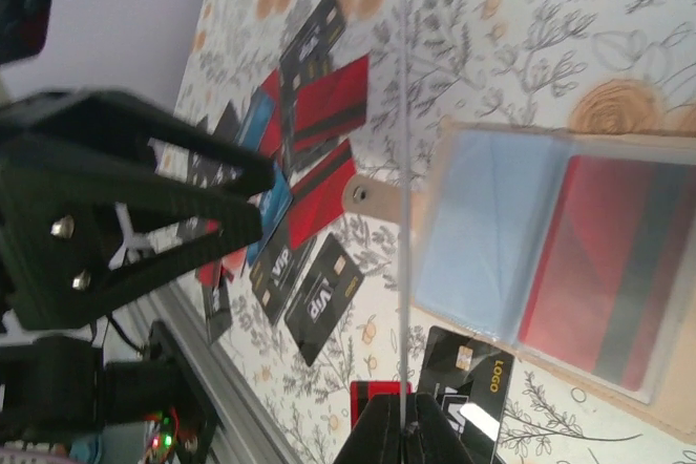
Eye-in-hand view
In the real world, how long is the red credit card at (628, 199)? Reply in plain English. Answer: The estimated length of the red credit card at (628, 199) is 86 millimeters.
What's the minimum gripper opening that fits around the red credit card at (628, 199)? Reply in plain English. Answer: The width across the red credit card at (628, 199) works out to 51 millimeters.
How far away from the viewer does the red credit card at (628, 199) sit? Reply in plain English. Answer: The distance from the camera to the red credit card at (628, 199) is 176 millimeters.
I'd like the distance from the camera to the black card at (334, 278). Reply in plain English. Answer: Relative to the camera, the black card at (334, 278) sits at a depth of 316 millimeters.
